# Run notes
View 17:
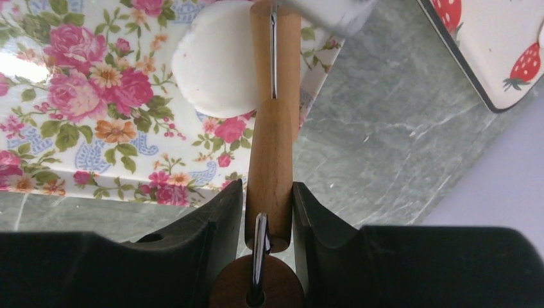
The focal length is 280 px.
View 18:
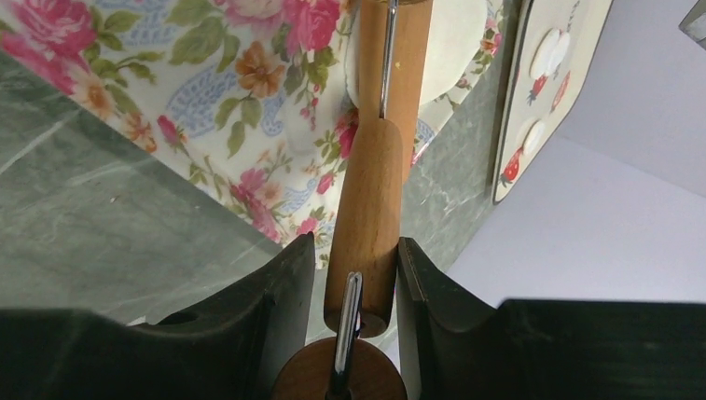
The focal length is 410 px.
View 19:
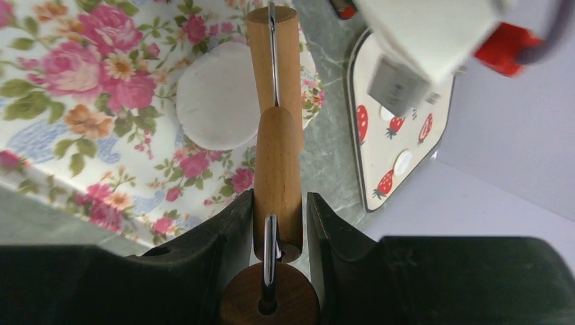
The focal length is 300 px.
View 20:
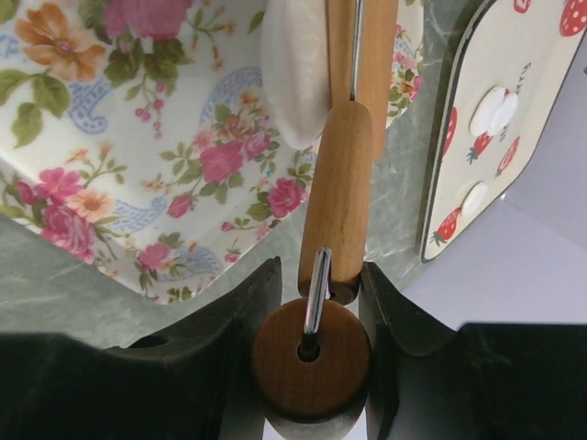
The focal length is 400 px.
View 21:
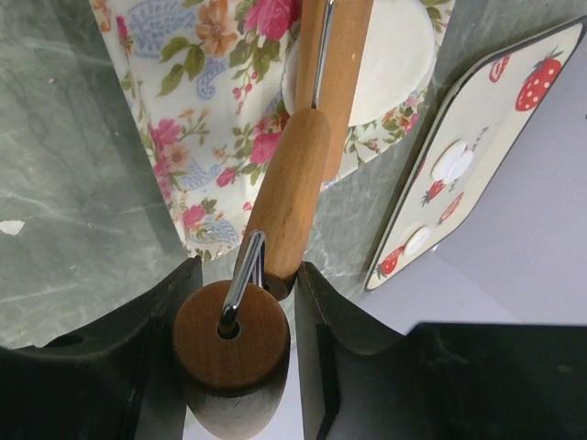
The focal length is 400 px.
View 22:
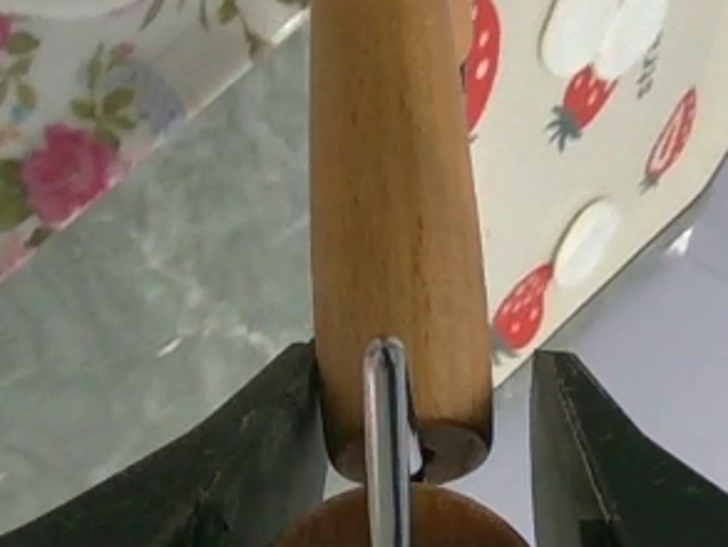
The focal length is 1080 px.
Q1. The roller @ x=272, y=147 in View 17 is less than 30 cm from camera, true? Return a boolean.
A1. True

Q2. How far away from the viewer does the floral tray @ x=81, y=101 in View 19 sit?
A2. In camera coordinates, the floral tray @ x=81, y=101 in View 19 has a depth of 17.5 cm.

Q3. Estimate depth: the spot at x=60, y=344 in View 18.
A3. The depth of the spot at x=60, y=344 in View 18 is 3.5 cm.

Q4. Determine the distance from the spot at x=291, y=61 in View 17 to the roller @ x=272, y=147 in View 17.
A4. The segment joining the spot at x=291, y=61 in View 17 and the roller @ x=272, y=147 in View 17 has a length of 6.5 cm.

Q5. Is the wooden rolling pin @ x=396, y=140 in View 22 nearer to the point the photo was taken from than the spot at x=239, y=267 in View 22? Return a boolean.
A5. True

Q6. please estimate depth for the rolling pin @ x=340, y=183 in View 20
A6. The camera sees the rolling pin @ x=340, y=183 in View 20 at a depth of 14.3 cm.

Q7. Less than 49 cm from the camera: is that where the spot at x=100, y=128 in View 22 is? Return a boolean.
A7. True

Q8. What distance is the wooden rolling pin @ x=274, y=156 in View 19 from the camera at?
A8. The camera sees the wooden rolling pin @ x=274, y=156 in View 19 at a depth of 14.5 cm.

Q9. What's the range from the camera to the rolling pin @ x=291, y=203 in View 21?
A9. The distance from the camera to the rolling pin @ x=291, y=203 in View 21 comes out to 15.2 cm.

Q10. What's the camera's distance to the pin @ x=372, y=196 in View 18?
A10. Looking through the camera, the pin @ x=372, y=196 in View 18 is about 14.0 cm away.

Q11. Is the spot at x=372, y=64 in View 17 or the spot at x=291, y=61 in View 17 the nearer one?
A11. Measured from the camera, the closer of the spot at x=372, y=64 in View 17 and the spot at x=291, y=61 in View 17 is the spot at x=291, y=61 in View 17.

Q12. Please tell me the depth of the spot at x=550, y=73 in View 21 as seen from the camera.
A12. As far as I can tell, the spot at x=550, y=73 in View 21 is 50.8 cm from the camera.

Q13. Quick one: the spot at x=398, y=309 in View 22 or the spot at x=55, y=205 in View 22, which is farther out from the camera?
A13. Measured from the camera, the farther of the spot at x=55, y=205 in View 22 and the spot at x=398, y=309 in View 22 is the spot at x=55, y=205 in View 22.

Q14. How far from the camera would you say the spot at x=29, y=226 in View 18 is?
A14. The spot at x=29, y=226 in View 18 lies at roughly 12.8 cm from the camera.

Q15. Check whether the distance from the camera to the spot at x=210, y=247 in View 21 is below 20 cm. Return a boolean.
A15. False

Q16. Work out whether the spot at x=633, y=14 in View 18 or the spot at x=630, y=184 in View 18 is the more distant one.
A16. Checking the spot at x=633, y=14 in View 18 against the spot at x=630, y=184 in View 18, the farther from the camera turns out to be the spot at x=630, y=184 in View 18.

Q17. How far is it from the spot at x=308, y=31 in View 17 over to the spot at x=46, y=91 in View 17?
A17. The spot at x=46, y=91 in View 17 lies at a distance from the spot at x=308, y=31 in View 17 of about 18.6 cm.

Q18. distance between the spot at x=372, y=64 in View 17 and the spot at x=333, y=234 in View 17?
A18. From the spot at x=372, y=64 in View 17 to the spot at x=333, y=234 in View 17 it is 23.3 cm.

